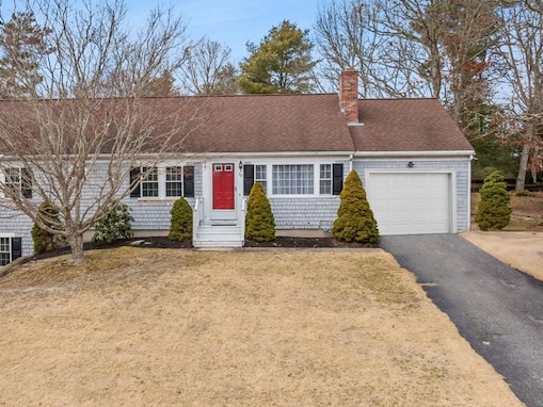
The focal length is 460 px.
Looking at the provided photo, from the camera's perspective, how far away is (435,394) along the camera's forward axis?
5166mm

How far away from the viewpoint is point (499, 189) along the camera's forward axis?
1586 centimetres

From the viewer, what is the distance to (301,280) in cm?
968

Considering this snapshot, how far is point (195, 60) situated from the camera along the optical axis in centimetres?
2930

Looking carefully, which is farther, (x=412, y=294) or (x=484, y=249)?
(x=484, y=249)

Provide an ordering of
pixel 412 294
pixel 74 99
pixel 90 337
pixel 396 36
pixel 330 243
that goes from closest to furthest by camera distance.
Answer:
pixel 90 337 → pixel 412 294 → pixel 74 99 → pixel 330 243 → pixel 396 36

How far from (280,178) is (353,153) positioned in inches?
98.2

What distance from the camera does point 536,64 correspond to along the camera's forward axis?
26431 millimetres

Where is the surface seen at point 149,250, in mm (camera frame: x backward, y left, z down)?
(-12829, 3459, 1351)

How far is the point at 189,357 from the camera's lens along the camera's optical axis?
243 inches

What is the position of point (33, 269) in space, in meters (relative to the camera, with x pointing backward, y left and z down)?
(-11.83, 6.32, 1.74)

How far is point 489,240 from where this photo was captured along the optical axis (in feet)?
45.2

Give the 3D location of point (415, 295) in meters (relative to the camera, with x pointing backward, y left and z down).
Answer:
(-8.77, -2.72, 1.75)

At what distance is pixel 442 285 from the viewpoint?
949 cm

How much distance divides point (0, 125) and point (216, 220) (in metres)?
6.86

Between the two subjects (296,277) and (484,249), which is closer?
(296,277)

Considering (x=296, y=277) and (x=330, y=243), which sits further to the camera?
(x=330, y=243)

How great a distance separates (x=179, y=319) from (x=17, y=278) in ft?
20.1

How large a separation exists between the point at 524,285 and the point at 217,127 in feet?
34.6

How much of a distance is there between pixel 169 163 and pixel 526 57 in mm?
22600

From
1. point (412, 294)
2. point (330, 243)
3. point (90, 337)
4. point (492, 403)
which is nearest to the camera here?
point (492, 403)

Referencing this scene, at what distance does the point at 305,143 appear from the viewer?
15.2 m

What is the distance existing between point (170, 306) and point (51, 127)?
5637 mm
